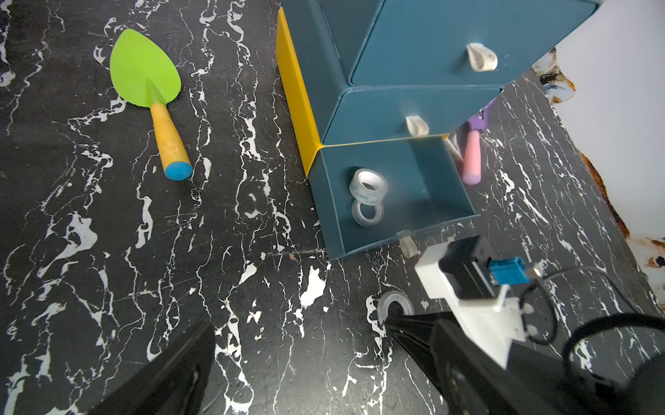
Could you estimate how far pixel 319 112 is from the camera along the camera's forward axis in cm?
22.8

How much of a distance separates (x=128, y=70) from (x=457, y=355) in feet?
1.33

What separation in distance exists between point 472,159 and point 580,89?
0.45 m

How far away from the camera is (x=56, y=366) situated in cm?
19.0

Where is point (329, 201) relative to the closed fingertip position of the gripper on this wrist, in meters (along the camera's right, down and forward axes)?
(0.004, -0.052, 0.153)

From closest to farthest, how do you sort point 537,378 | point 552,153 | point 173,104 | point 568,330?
point 537,378
point 173,104
point 568,330
point 552,153

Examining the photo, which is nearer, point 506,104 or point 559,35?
point 559,35

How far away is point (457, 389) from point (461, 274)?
0.341 ft

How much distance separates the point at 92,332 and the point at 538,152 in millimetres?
725

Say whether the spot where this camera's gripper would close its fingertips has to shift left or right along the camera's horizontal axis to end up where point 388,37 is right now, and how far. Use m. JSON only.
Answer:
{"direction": "right", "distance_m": 0.039}

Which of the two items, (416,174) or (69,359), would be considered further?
(416,174)

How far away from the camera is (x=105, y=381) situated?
194mm

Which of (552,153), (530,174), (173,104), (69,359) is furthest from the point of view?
(552,153)

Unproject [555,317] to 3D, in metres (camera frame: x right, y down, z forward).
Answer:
(0.287, 0.134, 0.289)

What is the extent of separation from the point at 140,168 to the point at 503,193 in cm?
53.6

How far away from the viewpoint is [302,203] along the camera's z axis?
11.68 inches

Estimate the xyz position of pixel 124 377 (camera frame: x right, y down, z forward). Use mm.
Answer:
(-171, 140, 198)

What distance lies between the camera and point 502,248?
362 millimetres

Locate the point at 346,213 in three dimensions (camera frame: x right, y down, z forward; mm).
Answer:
(28, 14, 304)

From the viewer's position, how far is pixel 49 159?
237 millimetres

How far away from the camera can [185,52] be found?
32.6 centimetres

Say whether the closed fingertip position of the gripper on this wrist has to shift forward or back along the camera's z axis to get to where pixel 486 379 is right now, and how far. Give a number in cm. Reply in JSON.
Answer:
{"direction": "back", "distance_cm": 2.9}

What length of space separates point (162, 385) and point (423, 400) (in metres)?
0.29

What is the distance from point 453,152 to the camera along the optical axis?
0.40 m

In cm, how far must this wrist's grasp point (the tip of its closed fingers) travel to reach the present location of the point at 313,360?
17.8

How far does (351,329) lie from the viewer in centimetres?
26.0

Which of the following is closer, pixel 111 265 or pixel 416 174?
pixel 111 265
